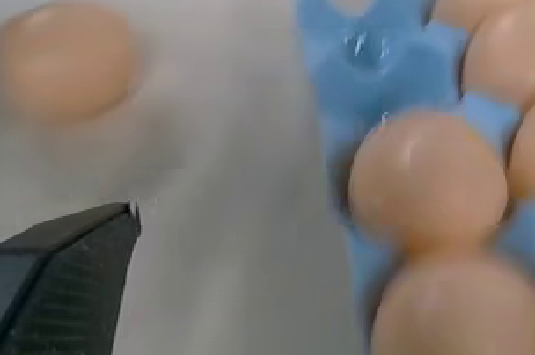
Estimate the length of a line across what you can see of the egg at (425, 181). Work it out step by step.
Actual size ≈ 4.1 cm
Opposite edges: (349, 181), (505, 181)
Size in the image = 505 − 349 = 156 px
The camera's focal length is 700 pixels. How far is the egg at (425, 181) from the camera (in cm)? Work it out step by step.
Distance from the camera = focal length × actual size / size in the image = 700 × 4.1 / 156 = 18.4 cm
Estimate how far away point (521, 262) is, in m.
0.171
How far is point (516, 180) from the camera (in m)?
0.190
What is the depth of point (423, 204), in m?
0.168
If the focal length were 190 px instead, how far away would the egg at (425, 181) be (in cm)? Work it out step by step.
Distance from the camera = focal length × actual size / size in the image = 190 × 4.1 / 156 = 5.0 cm
